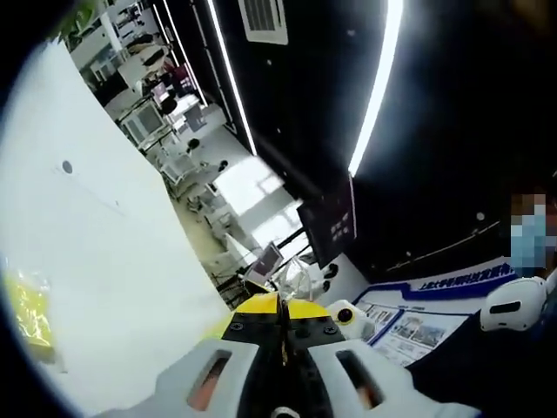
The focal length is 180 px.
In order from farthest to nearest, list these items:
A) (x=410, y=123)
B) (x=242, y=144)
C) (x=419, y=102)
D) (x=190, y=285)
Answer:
(x=242, y=144), (x=410, y=123), (x=419, y=102), (x=190, y=285)

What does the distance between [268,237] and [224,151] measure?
3.292m

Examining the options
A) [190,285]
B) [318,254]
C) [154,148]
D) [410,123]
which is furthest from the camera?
[154,148]

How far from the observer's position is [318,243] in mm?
999

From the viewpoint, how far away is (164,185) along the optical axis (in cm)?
96.8

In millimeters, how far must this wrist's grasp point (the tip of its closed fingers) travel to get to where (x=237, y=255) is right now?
2076

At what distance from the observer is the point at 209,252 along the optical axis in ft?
11.369

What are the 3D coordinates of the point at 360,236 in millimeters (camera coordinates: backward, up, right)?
(-3750, -593, 1727)

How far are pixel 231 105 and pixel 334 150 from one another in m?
3.986

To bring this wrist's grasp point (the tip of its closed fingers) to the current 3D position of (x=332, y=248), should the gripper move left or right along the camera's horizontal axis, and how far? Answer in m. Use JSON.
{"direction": "right", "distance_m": 0.316}

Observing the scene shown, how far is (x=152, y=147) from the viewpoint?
9.353 ft

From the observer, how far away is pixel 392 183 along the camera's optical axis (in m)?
2.255

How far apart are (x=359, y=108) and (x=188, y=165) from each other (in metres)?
2.708

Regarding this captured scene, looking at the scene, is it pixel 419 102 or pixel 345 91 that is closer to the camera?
pixel 419 102

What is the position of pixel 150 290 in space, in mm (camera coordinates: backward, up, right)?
(-331, -196, -317)

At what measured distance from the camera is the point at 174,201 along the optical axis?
11.094 ft

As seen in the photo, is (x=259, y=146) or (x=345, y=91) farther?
(x=259, y=146)

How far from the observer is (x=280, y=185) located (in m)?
5.570

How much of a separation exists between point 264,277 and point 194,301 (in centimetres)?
59.8

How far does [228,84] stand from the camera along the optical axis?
4.374m

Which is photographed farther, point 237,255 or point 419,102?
point 237,255

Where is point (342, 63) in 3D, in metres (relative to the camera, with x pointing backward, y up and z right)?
(-1.608, 1.752, 0.728)

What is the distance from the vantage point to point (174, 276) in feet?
1.602

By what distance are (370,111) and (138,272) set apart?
1960mm

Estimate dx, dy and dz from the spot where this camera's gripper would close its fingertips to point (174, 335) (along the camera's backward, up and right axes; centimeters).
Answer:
(-16.4, -23.3, -23.8)

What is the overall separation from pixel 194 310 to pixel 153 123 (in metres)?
2.383

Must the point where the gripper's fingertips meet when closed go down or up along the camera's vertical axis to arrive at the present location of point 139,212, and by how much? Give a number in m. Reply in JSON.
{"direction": "up", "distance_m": 0.038}
